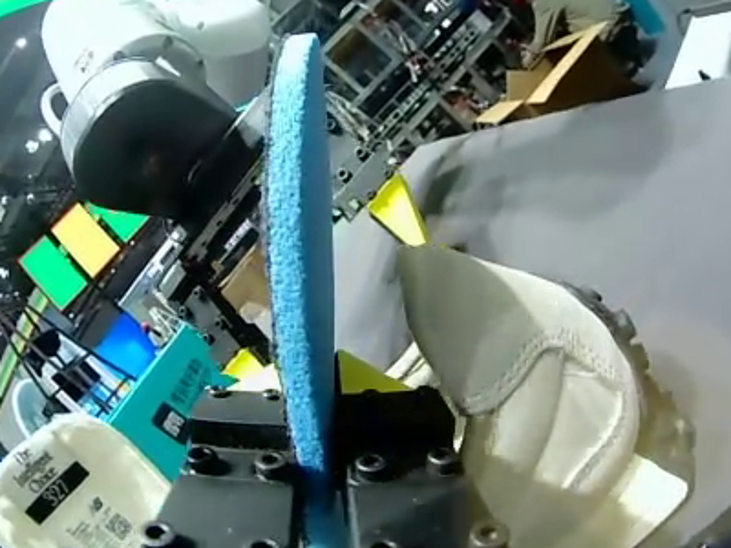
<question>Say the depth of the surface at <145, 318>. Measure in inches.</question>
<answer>Close to 245.9 in.</answer>
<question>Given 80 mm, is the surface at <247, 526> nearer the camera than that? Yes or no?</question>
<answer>yes</answer>
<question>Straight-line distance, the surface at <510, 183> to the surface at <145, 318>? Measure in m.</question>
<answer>The distance is about 7.257 m.</answer>
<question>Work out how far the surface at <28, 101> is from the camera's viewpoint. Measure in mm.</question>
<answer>About 3517 mm from the camera.</answer>
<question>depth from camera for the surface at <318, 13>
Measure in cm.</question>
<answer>Roughly 212.9 cm from the viewpoint.</answer>
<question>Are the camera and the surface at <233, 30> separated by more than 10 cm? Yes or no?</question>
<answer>yes</answer>
